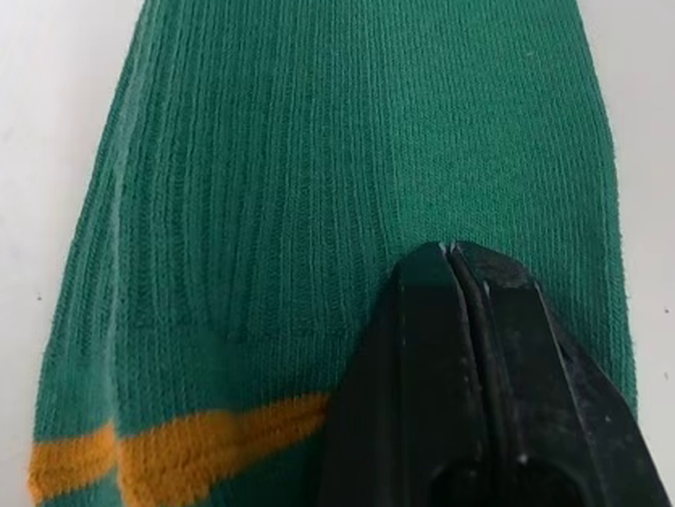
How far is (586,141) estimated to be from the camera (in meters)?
0.105

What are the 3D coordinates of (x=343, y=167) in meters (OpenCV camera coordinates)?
(0.001, -0.014, 0.099)

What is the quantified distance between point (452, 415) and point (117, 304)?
0.042 meters

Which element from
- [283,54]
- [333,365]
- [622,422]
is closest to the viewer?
[622,422]

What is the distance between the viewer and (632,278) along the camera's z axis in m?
0.100

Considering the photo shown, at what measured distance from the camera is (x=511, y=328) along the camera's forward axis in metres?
0.067

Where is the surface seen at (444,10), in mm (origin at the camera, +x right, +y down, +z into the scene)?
(20, -46, 116)

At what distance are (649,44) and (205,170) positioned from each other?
90 mm

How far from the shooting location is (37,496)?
0.264 feet

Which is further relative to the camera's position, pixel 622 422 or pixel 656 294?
pixel 656 294

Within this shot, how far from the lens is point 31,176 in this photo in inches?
4.09

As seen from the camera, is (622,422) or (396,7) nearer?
(622,422)

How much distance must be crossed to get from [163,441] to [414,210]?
0.050 metres

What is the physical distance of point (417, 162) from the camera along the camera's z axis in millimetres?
103

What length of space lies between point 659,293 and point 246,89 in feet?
0.249

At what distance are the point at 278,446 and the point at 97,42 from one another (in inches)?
3.10

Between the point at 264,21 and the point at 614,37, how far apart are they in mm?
68

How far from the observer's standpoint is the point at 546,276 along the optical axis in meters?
0.098

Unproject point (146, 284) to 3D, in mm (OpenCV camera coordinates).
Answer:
(-23, 4, 79)

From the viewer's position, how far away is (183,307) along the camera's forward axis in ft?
0.259

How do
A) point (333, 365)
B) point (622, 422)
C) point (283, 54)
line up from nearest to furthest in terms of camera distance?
point (622, 422) < point (333, 365) < point (283, 54)

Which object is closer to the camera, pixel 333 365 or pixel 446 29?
pixel 333 365

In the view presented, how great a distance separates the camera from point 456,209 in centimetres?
10.0
